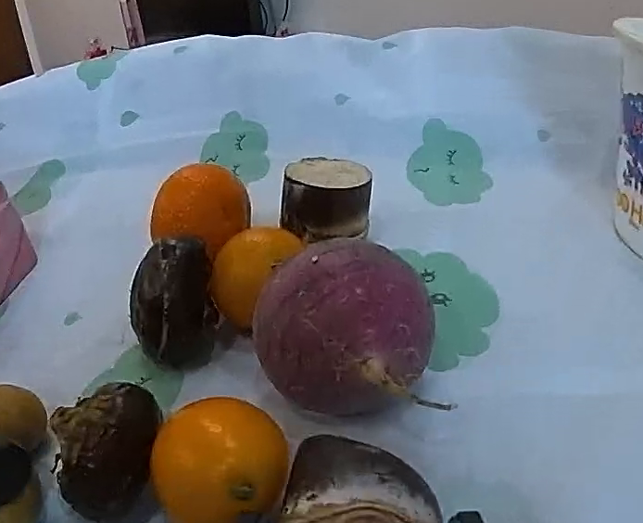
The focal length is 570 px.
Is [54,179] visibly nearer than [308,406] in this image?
No

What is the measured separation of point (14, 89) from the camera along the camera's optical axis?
0.39 meters

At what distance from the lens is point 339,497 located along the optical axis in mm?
101

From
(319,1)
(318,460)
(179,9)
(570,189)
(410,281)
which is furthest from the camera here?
(179,9)

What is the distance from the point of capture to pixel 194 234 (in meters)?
0.21

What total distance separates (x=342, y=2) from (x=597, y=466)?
63.77 inches

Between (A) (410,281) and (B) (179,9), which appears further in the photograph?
(B) (179,9)

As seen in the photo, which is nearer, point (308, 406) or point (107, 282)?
point (308, 406)

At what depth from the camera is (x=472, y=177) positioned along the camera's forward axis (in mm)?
289

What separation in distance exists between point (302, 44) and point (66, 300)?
0.700 feet

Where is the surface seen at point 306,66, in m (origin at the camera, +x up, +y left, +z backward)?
(0.121, 0.010, -0.336)

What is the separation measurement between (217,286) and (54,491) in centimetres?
8.6

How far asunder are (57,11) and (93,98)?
3516mm

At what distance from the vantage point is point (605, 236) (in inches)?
9.36

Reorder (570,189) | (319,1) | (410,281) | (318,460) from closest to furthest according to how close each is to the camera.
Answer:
(318,460) → (410,281) → (570,189) → (319,1)

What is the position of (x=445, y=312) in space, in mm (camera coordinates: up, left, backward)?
(-18, -44, -201)

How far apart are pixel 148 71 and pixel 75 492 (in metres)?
0.30

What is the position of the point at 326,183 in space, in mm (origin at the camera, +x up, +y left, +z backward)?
(30, -2, -218)

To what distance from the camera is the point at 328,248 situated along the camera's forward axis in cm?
15.7

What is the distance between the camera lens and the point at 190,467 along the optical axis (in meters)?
0.12

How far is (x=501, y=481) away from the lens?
14.0cm

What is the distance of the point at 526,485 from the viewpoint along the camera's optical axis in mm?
138

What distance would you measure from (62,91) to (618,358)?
1.264ft
